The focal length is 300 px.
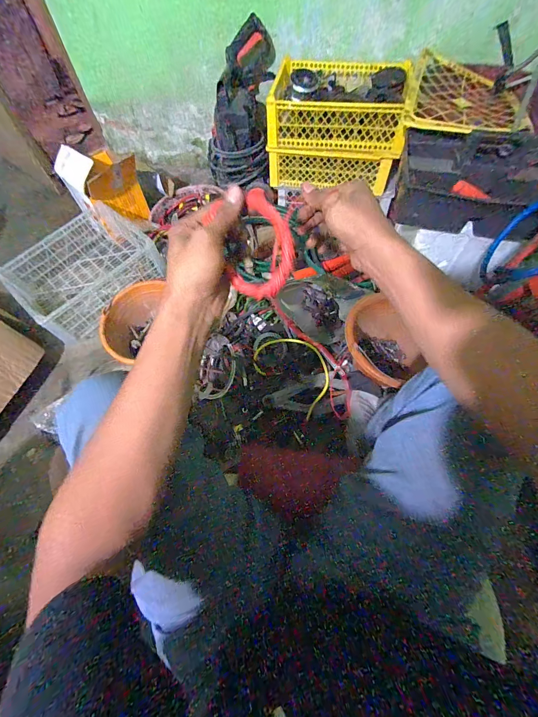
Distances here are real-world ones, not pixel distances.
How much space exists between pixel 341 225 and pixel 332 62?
108.2cm

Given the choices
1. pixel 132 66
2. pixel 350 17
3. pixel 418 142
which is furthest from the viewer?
pixel 132 66

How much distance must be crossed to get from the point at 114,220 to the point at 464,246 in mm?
1109

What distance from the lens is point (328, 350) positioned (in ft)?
2.875

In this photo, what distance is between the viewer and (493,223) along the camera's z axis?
746mm

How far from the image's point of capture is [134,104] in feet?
4.008

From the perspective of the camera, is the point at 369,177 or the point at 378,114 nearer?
the point at 378,114

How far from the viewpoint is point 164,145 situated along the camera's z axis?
4.370ft

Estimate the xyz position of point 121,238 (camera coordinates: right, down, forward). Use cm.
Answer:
(-52.9, -43.2, 108.1)

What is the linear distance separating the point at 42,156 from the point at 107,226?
56.1 cm

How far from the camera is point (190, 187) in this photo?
122.9 centimetres

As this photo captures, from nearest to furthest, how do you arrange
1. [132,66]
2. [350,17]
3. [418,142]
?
1. [418,142]
2. [350,17]
3. [132,66]

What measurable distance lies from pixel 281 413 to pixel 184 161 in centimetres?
125.0

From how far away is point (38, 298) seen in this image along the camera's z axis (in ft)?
3.367

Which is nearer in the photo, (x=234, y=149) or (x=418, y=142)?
(x=418, y=142)

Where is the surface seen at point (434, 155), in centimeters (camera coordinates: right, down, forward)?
(42.4, -52.0, 77.0)

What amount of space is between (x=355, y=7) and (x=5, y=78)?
5.744 feet

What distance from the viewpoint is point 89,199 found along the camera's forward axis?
101.4 cm

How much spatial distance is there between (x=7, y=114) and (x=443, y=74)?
153.8cm

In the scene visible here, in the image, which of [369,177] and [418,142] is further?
[369,177]

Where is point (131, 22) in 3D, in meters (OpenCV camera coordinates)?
(-0.473, -1.157, 1.036)

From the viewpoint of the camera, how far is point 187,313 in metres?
0.280

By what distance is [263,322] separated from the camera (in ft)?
3.057
